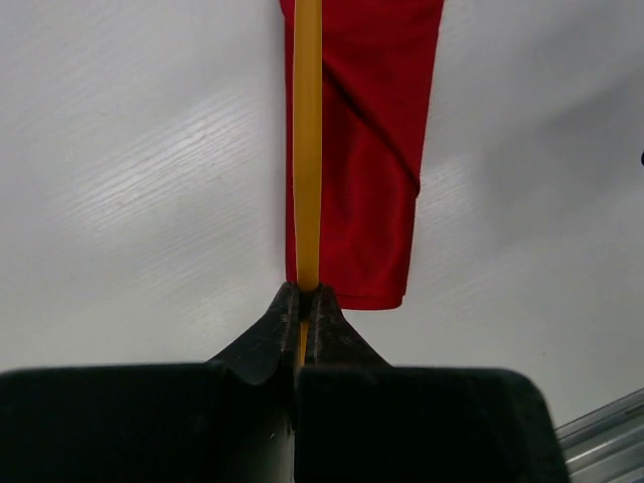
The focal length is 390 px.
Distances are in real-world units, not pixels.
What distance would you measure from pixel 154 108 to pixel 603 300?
342mm

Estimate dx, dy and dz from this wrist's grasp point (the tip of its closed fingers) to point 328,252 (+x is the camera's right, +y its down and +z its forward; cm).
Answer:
(0.8, -1.3, 9.3)

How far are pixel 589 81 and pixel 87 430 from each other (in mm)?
308

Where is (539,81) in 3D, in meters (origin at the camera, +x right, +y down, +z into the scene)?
(0.134, -0.104, 0.243)

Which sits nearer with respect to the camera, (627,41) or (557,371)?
(627,41)

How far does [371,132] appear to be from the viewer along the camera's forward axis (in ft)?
0.72

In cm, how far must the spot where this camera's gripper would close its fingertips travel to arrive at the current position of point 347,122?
11.3

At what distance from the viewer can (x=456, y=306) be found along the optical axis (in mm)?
287

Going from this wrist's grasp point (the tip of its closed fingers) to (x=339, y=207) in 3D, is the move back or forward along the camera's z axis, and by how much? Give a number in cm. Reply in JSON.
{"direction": "forward", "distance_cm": 8.5}

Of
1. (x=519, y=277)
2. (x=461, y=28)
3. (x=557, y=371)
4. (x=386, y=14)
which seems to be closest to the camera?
(x=386, y=14)

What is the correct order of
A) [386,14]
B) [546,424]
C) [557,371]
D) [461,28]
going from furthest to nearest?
[557,371]
[461,28]
[386,14]
[546,424]

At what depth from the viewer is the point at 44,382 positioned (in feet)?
0.11

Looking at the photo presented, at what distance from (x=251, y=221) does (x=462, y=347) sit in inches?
7.24

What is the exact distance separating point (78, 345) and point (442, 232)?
0.26 meters

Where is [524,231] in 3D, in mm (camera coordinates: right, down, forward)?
(140, -11, 274)

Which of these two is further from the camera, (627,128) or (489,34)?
(627,128)

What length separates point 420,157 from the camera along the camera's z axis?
0.23 metres

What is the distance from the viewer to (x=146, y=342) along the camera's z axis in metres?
0.27

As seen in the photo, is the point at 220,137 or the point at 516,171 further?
the point at 516,171

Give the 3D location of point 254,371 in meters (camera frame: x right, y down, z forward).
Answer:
(-0.013, 0.022, 0.069)

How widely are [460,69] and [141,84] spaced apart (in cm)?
18.8

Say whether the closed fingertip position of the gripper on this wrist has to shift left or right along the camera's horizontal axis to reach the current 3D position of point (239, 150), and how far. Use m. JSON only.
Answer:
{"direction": "left", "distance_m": 0.046}

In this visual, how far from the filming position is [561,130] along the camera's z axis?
0.834 feet

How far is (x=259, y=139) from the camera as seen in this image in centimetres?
23.9

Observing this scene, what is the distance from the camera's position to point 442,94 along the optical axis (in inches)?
9.45

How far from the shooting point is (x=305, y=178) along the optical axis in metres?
0.12

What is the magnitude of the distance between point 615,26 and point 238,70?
0.23 metres
